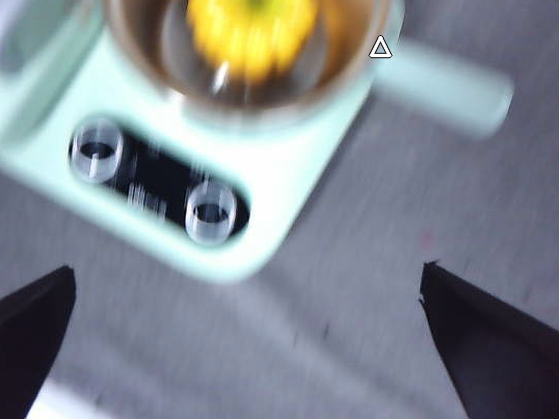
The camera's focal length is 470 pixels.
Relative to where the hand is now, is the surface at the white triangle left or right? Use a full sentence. To bring the tool in line with the surface at the white triangle, nudge it right.
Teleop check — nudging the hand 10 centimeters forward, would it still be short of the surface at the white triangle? yes
